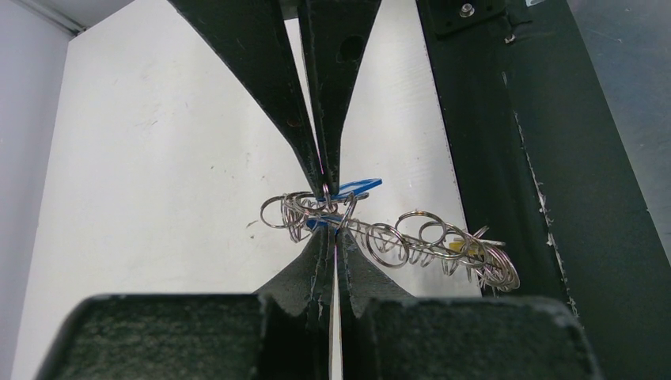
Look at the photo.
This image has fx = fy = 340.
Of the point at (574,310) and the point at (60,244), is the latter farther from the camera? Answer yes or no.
yes
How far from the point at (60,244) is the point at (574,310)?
The point at (60,244) lies at a distance from the point at (574,310) of about 69.9 cm.
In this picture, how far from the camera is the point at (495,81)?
The point at (495,81) appears at a camera distance of 32.4 cm.
